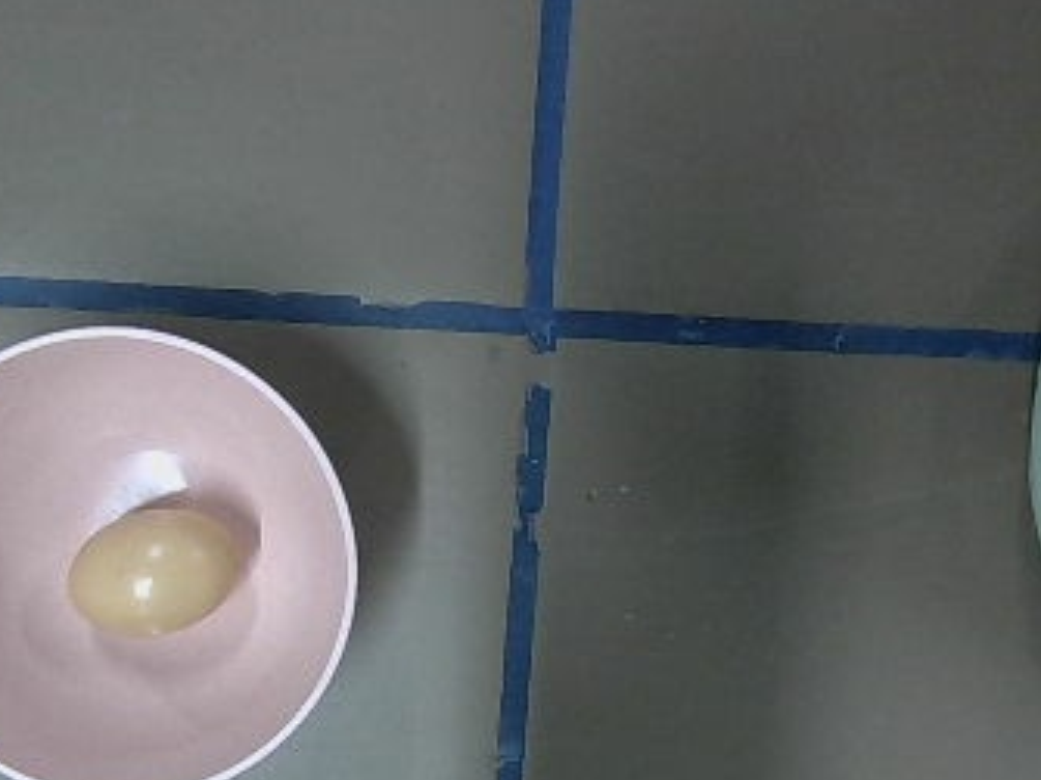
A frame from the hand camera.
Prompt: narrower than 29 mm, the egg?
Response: No.

